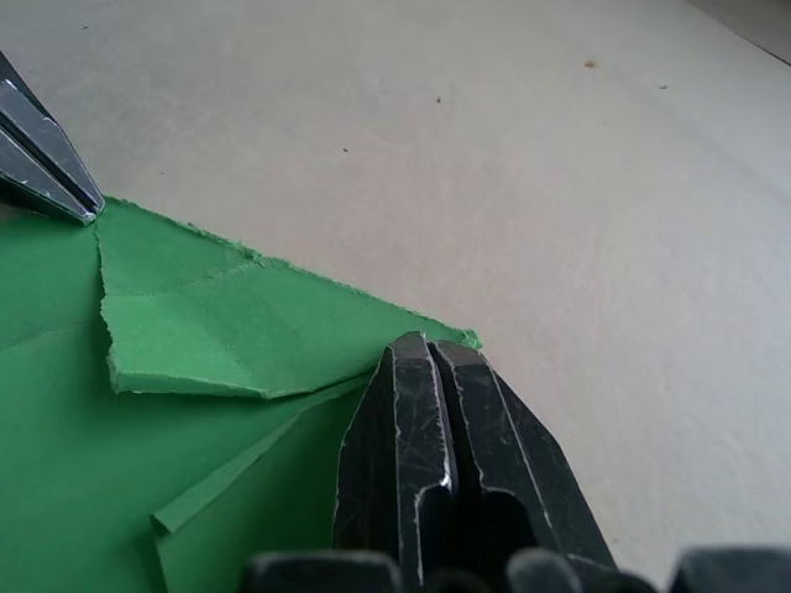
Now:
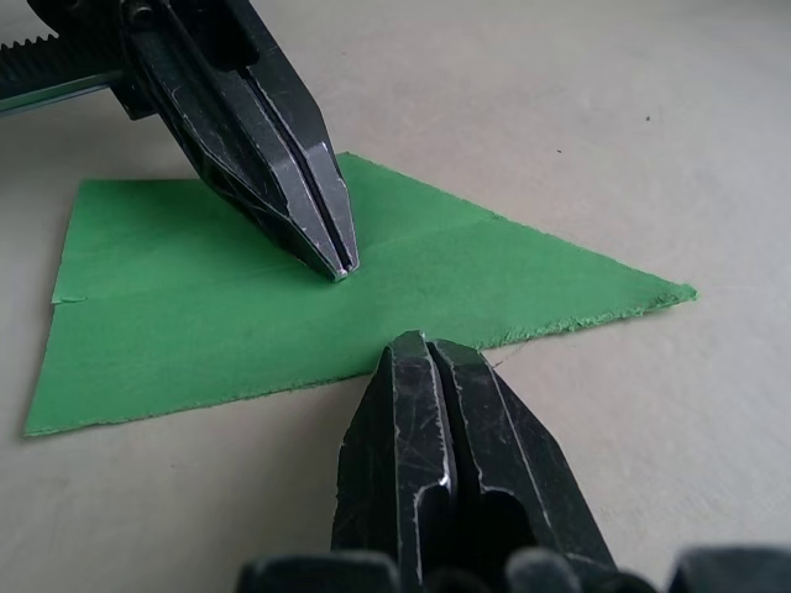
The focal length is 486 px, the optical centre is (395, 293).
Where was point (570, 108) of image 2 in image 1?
[358, 91]
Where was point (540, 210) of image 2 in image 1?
[324, 230]
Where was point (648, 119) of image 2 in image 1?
[438, 101]
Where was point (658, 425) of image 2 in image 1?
hidden
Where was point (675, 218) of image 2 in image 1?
[463, 223]
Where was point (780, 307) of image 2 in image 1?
[558, 314]
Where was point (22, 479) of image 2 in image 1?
out of view
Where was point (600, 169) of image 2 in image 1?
[388, 170]
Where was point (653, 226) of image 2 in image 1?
[441, 236]
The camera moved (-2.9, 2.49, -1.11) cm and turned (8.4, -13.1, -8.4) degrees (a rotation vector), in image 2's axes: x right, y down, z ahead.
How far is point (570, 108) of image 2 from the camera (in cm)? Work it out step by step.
Same point in image 1: (358, 91)
Lens distortion: small
Without the rotation = (358, 91) rotated by (-8.4, 13.1, 8.4) degrees = (493, 173)
Shift in x = 493 - 570 = -77 px
Pixels from centre = 493 - 395 = 98 px
Depth = (focal length * move right - pixels from centre * move ahead) / shift = (486 * (-2.9) - 98 * (-1.11)) / (-77) = (-1409.4 - (-108.78)) / (-77) = -1300.62 / (-77) = 16.9 cm
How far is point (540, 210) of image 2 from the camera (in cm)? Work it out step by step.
Same point in image 1: (324, 230)
Lens distortion: small
Without the rotation = (324, 230) rotated by (-8.4, 13.1, 8.4) degrees = (440, 300)
Shift in x = 440 - 540 = -100 px
Pixels from centre = 440 - 395 = 45 px
Depth = (focal length * move right - pixels from centre * move ahead) / shift = (486 * (-2.9) - 45 * (-1.11)) / (-100) = (-1409.4 - (-49.95)) / (-100) = -1359.45 / (-100) = 13.6 cm
